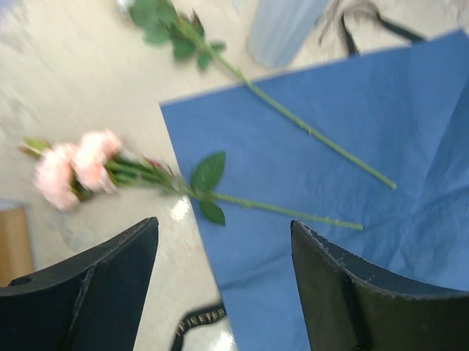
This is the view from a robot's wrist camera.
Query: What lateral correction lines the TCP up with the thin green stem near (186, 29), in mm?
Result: 67 millimeters left
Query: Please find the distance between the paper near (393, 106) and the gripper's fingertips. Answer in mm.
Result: 447 millimeters
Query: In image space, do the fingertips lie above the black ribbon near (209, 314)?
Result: yep
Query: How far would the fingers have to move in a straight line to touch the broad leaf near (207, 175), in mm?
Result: 177 millimeters
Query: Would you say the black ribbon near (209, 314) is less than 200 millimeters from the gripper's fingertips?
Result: nope
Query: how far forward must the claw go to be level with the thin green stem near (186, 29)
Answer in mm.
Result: 363 millimeters
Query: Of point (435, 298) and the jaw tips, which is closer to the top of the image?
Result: the jaw tips
